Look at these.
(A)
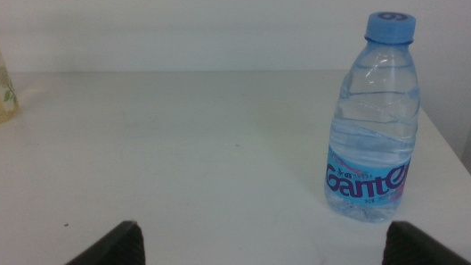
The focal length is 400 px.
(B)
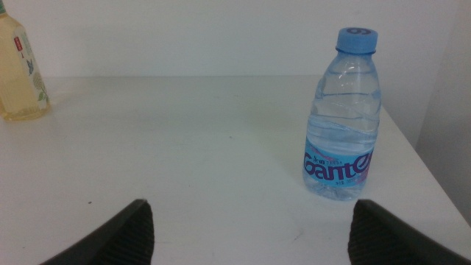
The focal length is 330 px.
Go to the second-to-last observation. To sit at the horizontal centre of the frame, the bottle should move left.
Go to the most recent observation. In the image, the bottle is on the right.
